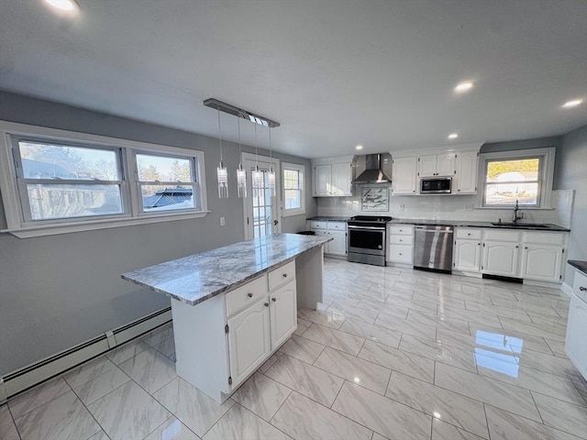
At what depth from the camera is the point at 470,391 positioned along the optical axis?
5.85 ft

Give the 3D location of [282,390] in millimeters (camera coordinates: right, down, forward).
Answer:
(-82, 1336, 1826)

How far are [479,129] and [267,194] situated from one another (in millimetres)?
3309

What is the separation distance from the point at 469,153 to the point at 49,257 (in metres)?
5.78

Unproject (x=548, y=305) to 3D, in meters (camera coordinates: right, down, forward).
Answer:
(3.33, 1.12, 3.05)

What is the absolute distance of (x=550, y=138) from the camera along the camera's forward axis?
3697mm

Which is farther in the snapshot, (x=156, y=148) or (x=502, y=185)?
(x=502, y=185)

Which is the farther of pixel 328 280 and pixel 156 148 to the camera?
pixel 328 280

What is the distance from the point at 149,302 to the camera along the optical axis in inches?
106

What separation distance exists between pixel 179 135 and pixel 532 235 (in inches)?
208

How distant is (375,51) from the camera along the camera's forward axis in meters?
1.38

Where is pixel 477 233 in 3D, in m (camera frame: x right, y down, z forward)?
(3.11, 0.22, 3.95)

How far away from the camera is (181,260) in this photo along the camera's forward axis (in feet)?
7.18

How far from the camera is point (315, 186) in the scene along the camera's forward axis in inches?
227

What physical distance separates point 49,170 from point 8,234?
1.94ft

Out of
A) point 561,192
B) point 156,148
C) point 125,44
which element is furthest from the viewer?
point 561,192

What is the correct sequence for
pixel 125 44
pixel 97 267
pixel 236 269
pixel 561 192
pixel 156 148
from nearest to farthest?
1. pixel 125 44
2. pixel 236 269
3. pixel 97 267
4. pixel 156 148
5. pixel 561 192

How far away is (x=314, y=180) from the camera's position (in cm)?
577

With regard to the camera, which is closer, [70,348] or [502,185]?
[70,348]

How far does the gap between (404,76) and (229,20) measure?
48.6 inches

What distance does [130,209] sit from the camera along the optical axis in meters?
2.53

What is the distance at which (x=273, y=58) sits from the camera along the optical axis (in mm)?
1432

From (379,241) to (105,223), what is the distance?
4.35 m
